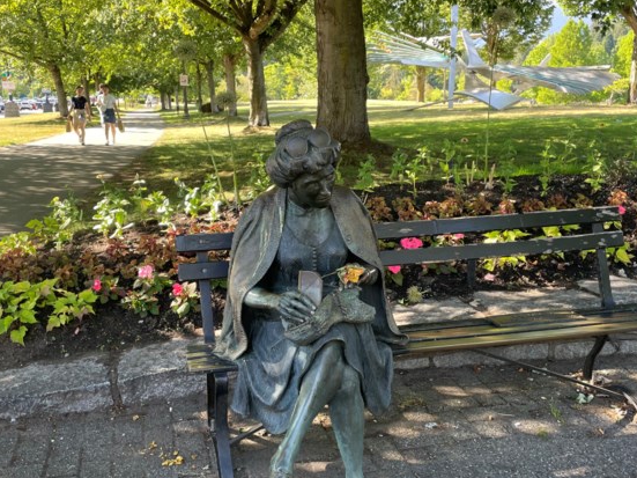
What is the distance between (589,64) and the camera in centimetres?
5700

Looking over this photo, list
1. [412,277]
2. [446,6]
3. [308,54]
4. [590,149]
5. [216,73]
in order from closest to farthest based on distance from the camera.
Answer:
[412,277] < [590,149] < [446,6] < [308,54] < [216,73]

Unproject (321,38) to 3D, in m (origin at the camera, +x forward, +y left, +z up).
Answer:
(10.29, -0.05, 2.84)

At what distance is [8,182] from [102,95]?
365 inches

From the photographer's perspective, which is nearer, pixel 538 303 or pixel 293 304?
pixel 293 304

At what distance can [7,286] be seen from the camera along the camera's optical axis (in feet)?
15.5

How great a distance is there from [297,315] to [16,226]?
695cm

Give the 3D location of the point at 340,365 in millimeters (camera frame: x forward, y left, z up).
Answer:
(3040, -95, -544)

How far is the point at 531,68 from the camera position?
37610mm

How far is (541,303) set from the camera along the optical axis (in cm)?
478

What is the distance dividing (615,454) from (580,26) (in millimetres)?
61292

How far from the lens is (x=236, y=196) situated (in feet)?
19.6

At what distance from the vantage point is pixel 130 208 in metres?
8.19

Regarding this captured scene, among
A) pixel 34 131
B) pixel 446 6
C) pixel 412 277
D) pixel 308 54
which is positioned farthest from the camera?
pixel 308 54

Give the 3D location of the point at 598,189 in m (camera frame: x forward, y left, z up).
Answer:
(6.73, -2.64, 0.47)

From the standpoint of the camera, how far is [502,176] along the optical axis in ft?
24.2

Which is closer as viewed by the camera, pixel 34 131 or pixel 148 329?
pixel 148 329

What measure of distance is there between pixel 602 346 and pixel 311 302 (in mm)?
2325

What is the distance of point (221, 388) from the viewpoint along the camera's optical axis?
328 cm

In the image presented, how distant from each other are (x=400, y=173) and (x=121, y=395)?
4.52 metres

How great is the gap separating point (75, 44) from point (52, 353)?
3464 centimetres

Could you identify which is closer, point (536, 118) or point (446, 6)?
point (446, 6)

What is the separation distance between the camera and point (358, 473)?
9.87 feet
